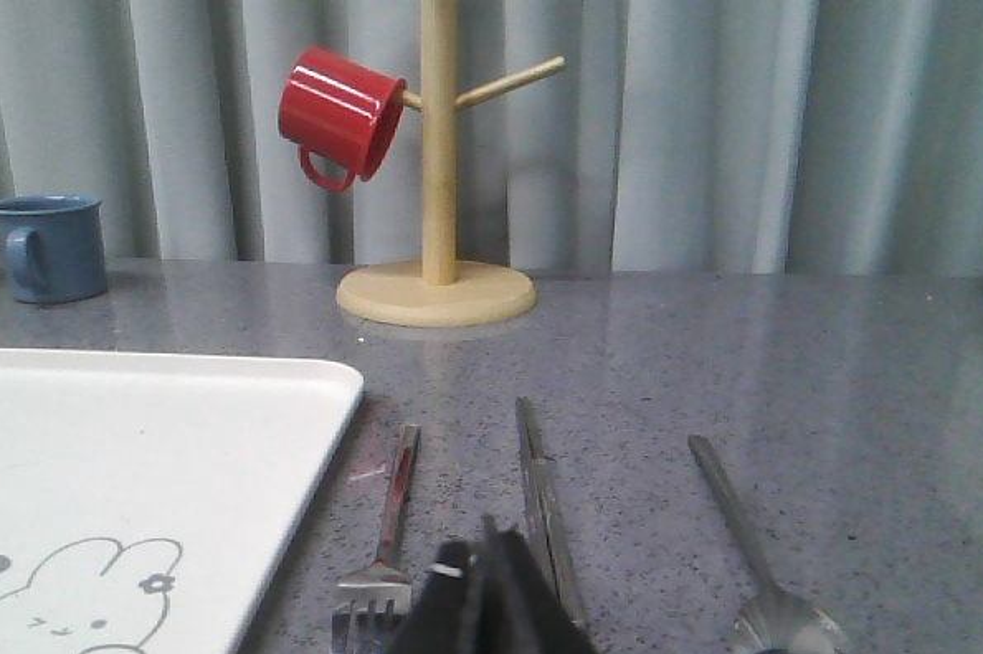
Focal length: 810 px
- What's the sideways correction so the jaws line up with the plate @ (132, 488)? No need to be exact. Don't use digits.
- one hundred forty-five millimetres to the left
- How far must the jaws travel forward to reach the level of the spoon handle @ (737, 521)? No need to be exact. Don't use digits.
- one hundred eighty-one millimetres
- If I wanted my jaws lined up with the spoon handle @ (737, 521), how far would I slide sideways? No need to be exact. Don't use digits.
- one hundred millimetres to the right
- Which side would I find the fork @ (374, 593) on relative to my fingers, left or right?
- left
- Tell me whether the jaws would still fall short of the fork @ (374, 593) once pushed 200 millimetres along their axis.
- no
